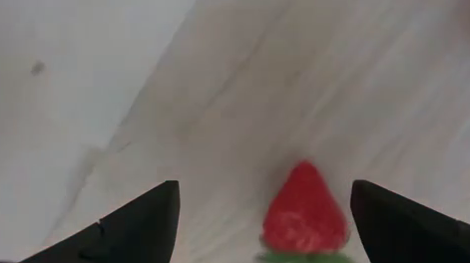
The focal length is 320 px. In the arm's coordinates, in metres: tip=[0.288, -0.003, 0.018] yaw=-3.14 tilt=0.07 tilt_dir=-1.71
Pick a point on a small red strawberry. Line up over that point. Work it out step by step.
Small red strawberry: at (305, 220)
Where the gripper would land: (263, 170)
Offset right in the image ≈ 0.016 m
Offset up in the image ≈ -0.016 m
Image right, in the arm's axes = (cos(yaw), sin(yaw)) = (cos(-3.14), sin(-3.14)) = (-1.000, -0.002)
Image up, in the arm's axes = (-sin(yaw), cos(yaw)) = (0.002, -1.000)
Move = offset right × image right + offset up × image up = 0.016 × (-1.000, -0.002) + (-0.016) × (0.002, -1.000) = (-0.016, 0.016) m
Goal = tip + move = (0.288, -0.003) + (-0.016, 0.016) = (0.272, 0.013) m
Length of the move = √((-0.016)² + 0.016²) = 0.023 m
Lined up to begin with (within 0.02 m)? 0.023 ≥ 0.02, so no
